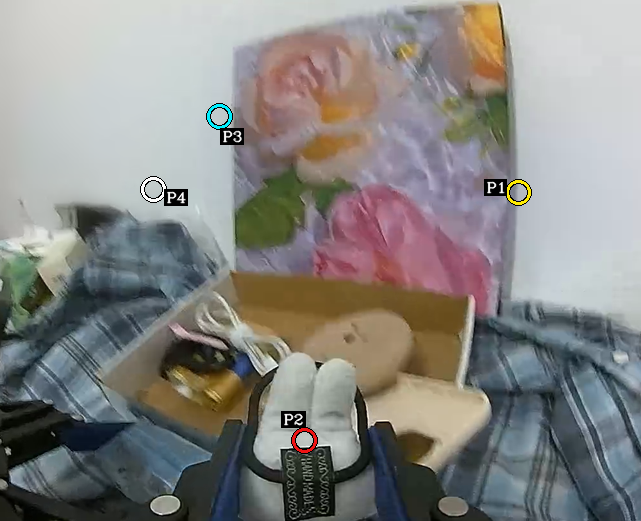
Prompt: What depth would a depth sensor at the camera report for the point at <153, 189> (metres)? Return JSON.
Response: {"result_m": 0.582}

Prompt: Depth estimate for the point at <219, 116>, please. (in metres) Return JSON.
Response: {"result_m": 0.473}

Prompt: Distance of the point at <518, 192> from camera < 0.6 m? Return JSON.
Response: {"result": true}

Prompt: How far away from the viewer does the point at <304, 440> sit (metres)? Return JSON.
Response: {"result_m": 0.097}

